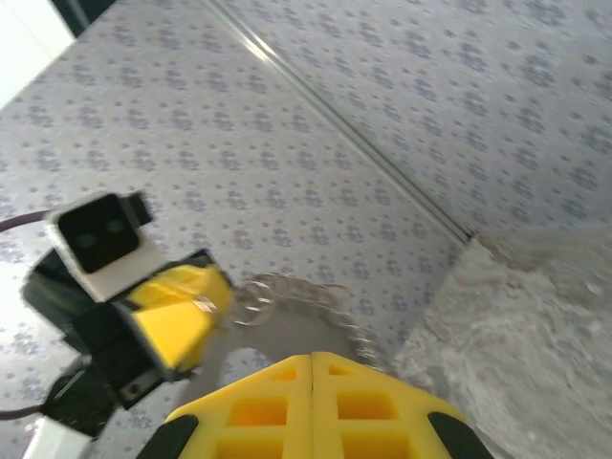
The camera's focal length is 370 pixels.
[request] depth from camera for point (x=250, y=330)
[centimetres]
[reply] 19.3 cm
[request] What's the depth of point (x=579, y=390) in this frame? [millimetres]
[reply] 471 mm
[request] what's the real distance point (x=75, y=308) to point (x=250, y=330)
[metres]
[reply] 0.180 m
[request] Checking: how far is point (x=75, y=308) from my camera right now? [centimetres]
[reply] 29.0 cm
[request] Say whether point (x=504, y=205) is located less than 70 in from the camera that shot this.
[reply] yes
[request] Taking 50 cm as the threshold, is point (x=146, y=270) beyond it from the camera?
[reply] no
